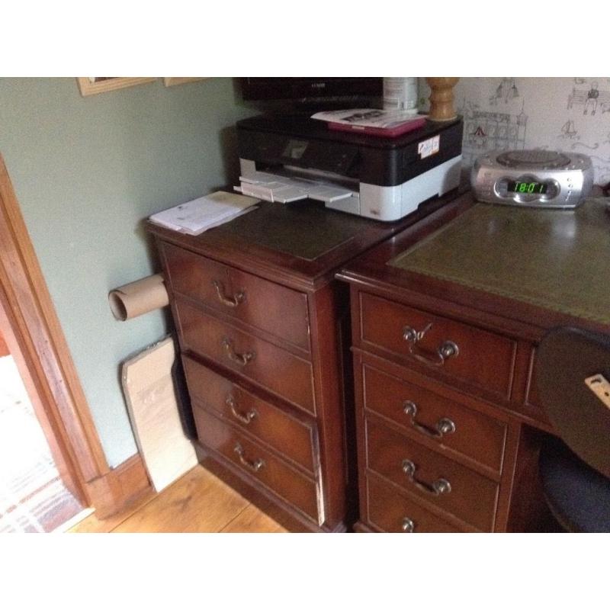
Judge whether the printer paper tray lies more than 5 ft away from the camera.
yes
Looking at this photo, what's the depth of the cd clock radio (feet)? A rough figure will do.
7
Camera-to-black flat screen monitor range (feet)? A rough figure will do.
8
